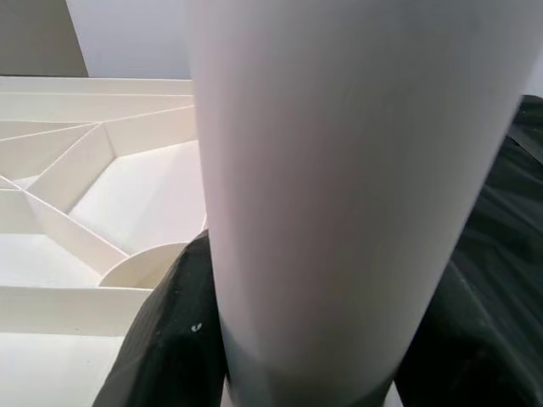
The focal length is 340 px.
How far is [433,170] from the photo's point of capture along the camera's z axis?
4.8 centimetres

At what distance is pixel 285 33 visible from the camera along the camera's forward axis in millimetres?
39

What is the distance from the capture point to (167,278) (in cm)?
6.5

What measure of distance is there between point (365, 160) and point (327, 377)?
0.036 m

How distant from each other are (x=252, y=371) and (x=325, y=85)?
0.159 feet

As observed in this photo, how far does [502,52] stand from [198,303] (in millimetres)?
57

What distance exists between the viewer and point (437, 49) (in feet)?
0.130

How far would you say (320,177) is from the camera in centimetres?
4.7

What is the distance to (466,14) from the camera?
3.8 cm

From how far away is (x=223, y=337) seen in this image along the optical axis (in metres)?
0.062

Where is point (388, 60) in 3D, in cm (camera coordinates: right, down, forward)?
(1.4, -1.6, 4.0)

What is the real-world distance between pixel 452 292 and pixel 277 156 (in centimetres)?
4.0

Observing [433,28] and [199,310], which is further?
[199,310]

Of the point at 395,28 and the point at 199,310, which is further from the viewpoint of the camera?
the point at 199,310

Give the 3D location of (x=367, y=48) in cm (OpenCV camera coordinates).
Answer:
(1.1, -1.7, 3.9)

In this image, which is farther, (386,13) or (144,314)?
(144,314)

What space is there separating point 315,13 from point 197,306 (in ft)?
0.156

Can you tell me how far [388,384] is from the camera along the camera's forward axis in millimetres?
62

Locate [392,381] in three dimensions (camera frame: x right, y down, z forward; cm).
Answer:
(2.2, 3.4, 6.3)

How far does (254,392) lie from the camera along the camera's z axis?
62 millimetres
